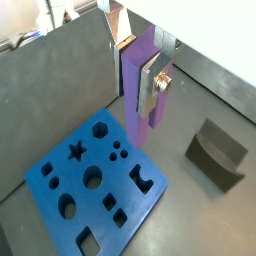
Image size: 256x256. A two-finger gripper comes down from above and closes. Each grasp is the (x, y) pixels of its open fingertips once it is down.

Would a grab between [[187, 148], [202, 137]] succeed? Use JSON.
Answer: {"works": false, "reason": "off_balance"}

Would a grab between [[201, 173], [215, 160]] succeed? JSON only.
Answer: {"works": true}

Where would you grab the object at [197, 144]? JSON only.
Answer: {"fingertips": [[212, 182], [219, 160]]}

